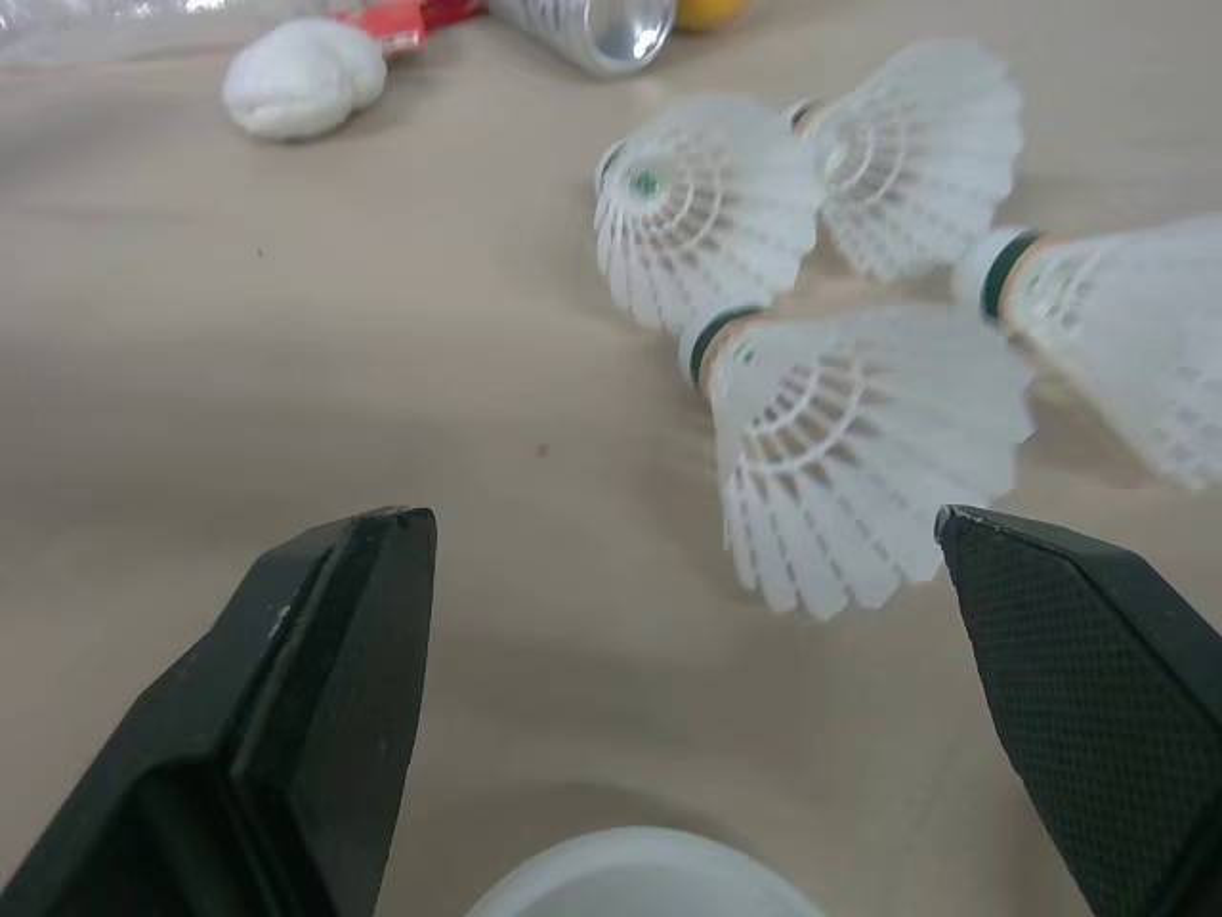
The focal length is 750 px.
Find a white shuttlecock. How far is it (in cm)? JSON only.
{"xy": [707, 195], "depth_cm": 23.1}
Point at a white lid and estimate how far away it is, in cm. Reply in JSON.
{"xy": [974, 268], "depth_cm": 22.2}
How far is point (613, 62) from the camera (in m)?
0.336
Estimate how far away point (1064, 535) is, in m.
0.082
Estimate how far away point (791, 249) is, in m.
0.229
